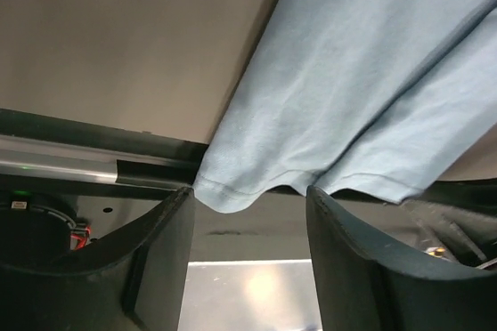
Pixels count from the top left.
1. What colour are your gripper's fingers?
black
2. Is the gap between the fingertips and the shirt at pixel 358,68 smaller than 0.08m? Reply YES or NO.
NO
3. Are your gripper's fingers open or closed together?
open
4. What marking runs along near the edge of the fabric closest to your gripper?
a stitched hem line
